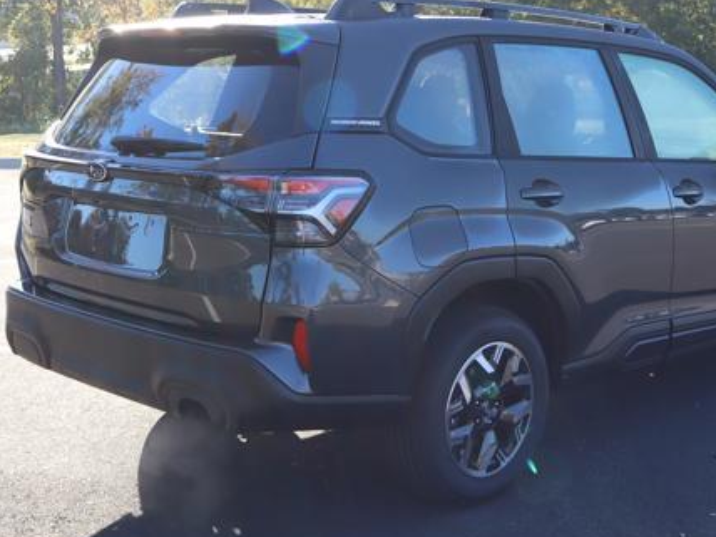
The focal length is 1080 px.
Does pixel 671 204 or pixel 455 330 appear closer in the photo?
pixel 455 330

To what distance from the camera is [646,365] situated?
4806mm

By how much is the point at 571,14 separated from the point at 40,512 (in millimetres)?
3048

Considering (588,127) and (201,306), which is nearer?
(201,306)

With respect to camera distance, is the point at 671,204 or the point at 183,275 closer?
the point at 183,275

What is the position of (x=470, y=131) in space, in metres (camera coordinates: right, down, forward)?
(0.42, -0.51, 4.04)

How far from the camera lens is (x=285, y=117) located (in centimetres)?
362

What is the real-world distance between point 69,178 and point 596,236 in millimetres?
2057

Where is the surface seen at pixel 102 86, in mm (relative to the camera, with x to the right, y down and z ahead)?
(-1006, -721, 4358)

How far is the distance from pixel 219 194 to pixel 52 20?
29934 millimetres

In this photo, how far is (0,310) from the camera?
7.44 metres

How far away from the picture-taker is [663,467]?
14.8 feet

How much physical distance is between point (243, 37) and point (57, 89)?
1106 inches

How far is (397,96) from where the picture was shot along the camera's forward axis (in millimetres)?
3798

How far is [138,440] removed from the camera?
16.1 ft

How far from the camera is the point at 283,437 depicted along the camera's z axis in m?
4.87

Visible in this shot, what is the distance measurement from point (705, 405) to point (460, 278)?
7.03 ft

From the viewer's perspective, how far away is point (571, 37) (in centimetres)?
458

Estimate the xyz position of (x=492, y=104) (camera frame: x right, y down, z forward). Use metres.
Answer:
(0.52, -0.63, 4.14)

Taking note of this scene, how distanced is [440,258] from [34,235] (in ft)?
5.49

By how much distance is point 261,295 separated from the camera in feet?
11.6
